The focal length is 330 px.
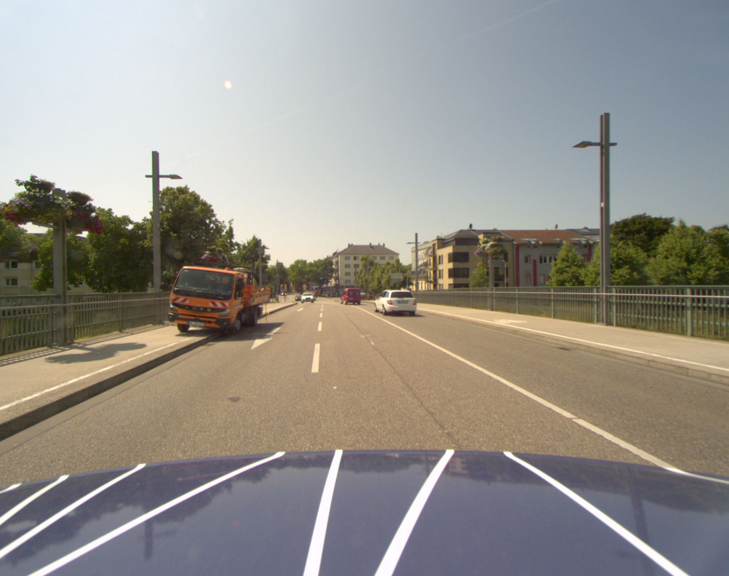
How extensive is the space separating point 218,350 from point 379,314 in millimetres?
12579

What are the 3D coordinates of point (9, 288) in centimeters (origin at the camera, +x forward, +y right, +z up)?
(4676, -5508, -3)

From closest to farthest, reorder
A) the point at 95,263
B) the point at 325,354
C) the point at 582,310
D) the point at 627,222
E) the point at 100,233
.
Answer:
the point at 325,354 < the point at 100,233 < the point at 582,310 < the point at 95,263 < the point at 627,222

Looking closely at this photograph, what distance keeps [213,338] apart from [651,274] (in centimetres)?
4591

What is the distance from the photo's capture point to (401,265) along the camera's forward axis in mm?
53977

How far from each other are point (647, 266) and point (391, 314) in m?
40.9

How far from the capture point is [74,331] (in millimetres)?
8331

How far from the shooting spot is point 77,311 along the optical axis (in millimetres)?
8397

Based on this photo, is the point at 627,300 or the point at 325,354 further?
the point at 627,300

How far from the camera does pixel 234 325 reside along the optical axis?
34.1 ft

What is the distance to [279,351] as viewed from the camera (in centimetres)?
845

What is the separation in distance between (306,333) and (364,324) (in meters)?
3.61

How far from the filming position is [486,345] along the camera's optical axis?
950 centimetres

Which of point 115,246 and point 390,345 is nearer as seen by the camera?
point 390,345

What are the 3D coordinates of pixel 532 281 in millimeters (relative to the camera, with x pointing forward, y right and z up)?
(58932, 28460, 1058)

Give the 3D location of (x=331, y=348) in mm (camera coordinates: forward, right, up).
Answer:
(8781, -922, -1625)

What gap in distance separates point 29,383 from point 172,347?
3.39 metres

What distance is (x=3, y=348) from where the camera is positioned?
634 cm

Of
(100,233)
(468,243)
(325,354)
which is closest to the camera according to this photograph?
(325,354)

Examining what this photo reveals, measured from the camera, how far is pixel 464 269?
57.8 metres

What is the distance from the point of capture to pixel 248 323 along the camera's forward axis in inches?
527

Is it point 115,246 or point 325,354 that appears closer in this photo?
point 325,354

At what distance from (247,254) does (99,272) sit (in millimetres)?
19642
